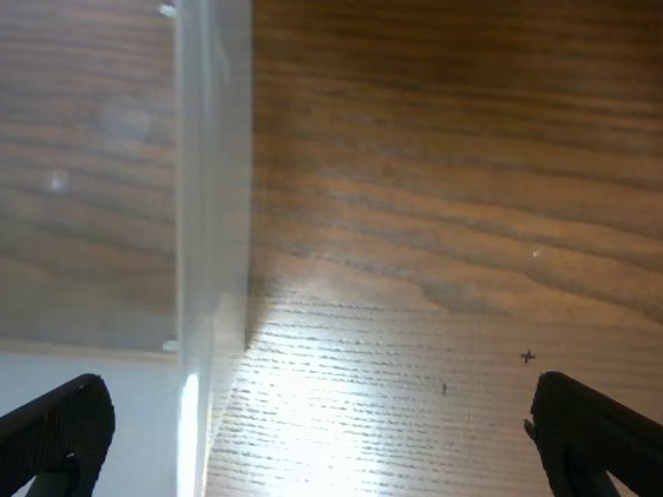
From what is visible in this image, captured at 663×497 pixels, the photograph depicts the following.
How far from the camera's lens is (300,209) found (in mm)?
190

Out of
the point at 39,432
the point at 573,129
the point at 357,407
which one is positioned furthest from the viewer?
the point at 357,407

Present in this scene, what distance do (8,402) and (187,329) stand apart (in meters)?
0.101

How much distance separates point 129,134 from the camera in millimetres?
187

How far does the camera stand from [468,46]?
17.6 cm

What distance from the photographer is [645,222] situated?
0.607 feet

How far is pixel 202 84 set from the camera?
0.182 m

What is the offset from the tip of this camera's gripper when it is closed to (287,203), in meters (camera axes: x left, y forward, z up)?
(0.015, 0.095, 0.053)

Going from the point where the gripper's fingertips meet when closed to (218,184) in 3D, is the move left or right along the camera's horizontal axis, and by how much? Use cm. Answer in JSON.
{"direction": "left", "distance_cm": 4.4}

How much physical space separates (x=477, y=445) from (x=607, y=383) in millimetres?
62

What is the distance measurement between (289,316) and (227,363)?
0.037 m

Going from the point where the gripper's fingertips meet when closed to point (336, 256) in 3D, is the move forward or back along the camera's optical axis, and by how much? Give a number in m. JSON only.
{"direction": "forward", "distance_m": 0.097}

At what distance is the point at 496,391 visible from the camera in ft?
0.657

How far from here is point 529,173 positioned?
0.183 metres

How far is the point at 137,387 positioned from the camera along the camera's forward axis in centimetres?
20.8

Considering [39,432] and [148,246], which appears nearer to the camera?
[39,432]

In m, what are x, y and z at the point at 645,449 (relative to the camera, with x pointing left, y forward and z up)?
(-0.045, 0.066, -0.029)

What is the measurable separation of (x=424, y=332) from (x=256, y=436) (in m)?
0.093

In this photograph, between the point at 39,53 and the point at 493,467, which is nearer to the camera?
the point at 39,53

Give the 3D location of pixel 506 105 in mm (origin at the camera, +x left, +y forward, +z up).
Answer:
(-69, 179, 57)

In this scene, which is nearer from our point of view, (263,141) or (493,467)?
(263,141)

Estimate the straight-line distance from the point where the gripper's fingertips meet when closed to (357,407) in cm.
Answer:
11.7

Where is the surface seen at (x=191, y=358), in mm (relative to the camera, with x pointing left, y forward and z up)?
(65, 204, -50)

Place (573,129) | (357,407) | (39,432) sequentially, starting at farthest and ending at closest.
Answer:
(357,407) → (573,129) → (39,432)

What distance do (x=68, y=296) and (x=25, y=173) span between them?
58 mm

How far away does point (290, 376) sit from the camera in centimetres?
20.3
